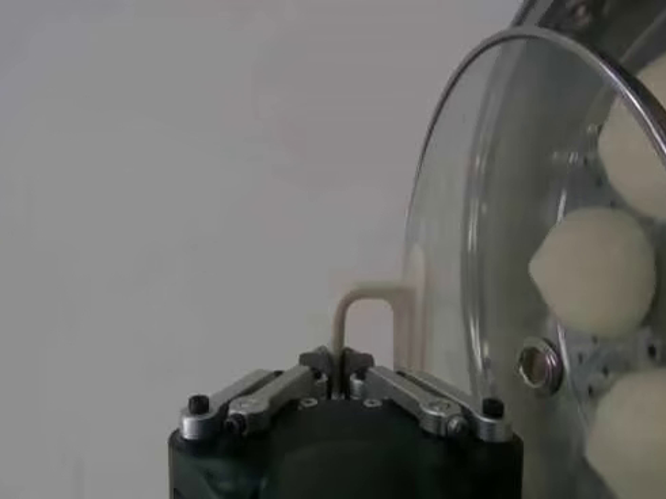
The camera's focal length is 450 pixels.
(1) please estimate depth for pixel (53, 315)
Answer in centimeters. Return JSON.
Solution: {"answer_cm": 49.8}
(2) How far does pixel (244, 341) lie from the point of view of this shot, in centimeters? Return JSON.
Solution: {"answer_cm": 49.4}
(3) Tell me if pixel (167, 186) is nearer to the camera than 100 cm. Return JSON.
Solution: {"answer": true}
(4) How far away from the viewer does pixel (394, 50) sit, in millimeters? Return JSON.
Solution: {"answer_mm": 514}
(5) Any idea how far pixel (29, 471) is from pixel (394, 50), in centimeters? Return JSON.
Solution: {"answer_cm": 64.0}
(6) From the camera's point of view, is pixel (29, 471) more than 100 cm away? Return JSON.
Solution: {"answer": false}
